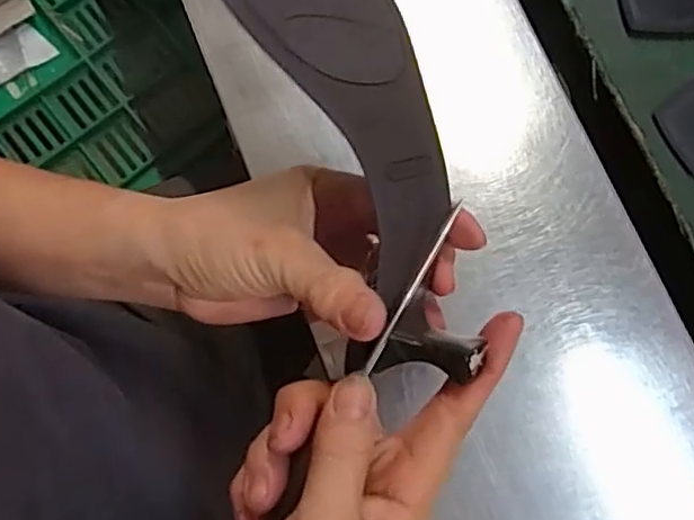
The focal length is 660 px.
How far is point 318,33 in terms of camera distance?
0.24 metres

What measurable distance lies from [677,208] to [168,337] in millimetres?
333

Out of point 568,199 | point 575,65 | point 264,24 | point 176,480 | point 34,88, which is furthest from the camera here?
point 34,88

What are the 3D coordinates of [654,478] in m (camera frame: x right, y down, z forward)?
(0.166, 0.117, 0.354)

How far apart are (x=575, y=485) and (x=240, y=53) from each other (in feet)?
1.03

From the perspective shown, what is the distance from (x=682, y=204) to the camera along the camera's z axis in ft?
1.30

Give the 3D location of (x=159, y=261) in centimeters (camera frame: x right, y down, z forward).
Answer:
(-7.7, 0.0, 29.0)

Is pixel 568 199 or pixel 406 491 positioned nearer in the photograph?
pixel 406 491

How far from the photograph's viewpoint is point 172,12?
26.84 inches

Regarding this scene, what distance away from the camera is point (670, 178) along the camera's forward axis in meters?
0.40

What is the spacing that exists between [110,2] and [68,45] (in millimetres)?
61

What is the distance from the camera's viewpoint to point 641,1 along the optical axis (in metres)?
0.41

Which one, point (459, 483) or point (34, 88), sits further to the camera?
point (34, 88)

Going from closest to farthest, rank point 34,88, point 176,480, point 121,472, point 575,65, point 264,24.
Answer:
point 264,24 → point 121,472 → point 176,480 → point 575,65 → point 34,88

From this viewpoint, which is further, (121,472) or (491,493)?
(491,493)

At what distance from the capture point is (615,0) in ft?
1.36

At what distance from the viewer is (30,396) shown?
0.25 m

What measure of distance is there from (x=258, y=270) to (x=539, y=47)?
244mm

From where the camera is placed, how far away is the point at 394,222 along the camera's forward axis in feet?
0.83

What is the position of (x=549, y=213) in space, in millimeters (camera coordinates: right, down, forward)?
(120, -28, 381)

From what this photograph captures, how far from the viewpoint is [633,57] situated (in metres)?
0.41

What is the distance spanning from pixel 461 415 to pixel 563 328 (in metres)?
0.13

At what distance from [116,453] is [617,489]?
0.818ft
